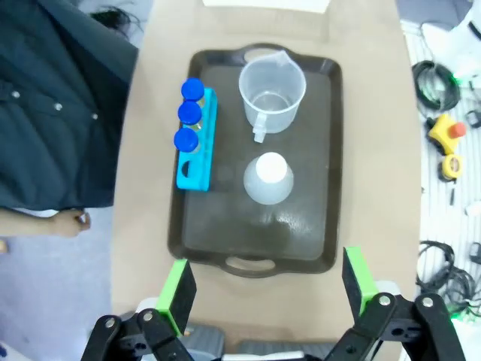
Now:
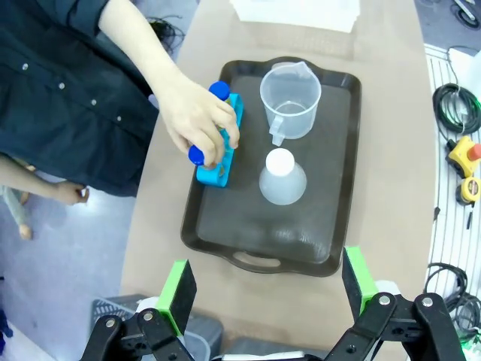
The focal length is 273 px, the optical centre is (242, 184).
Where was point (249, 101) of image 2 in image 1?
[223, 94]
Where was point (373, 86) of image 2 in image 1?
[353, 69]
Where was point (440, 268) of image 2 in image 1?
[427, 245]
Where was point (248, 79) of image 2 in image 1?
[219, 69]
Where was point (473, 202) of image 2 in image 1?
[454, 179]
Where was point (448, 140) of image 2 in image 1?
[427, 118]
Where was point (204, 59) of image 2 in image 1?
[168, 51]
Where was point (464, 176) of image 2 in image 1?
[444, 153]
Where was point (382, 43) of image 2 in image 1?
[358, 23]
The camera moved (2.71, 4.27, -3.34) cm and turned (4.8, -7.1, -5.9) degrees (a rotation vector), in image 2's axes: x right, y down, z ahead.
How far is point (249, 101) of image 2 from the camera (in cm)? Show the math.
Same point in image 1: (223, 94)
Lens distortion: small
Without the rotation = (223, 94) rotated by (-4.8, 7.1, 5.9) degrees = (265, 119)
Disparity in y = 119 - 101 = 18 px
Pixels from centre = 119 - 184 = -65 px
Depth = (focal length * move down - pixels from centre * move ahead) / disparity = (273 * 4.27 - (-65) * (-3.34)) / 18 = (1165.71 - 217.1) / 18 = 948.61 / 18 = 52.7 cm
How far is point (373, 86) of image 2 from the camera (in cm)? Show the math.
Same point in image 1: (353, 69)
Lens distortion: too large to triangulate
Estimated depth ≈ 50.5 cm
